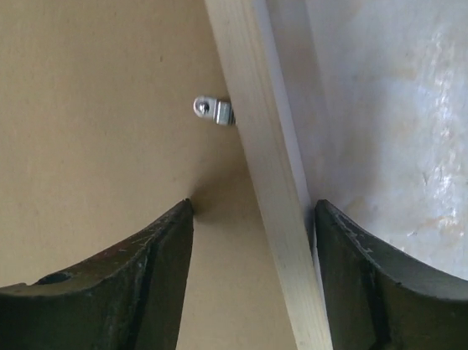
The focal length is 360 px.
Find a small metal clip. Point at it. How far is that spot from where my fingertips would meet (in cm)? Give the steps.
Where the fingertips would meet: pixel (254, 208), depth ≈ 14.9 cm
Small metal clip: pixel (210, 109), depth ≈ 15.0 cm
Ahead = object depth − fingertip depth = 15.0 − 14.9 = 0.1 cm
Right of the fingertips ≈ -1.8 cm
Down from the fingertips ≈ -4.1 cm
Total distance = √(ahead² + right² + down²) = √(0.1² + (-1.8)² + (-4.1)²) = 4.5 cm
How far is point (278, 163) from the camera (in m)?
0.15
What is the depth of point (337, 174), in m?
0.14
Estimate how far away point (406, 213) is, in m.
0.14
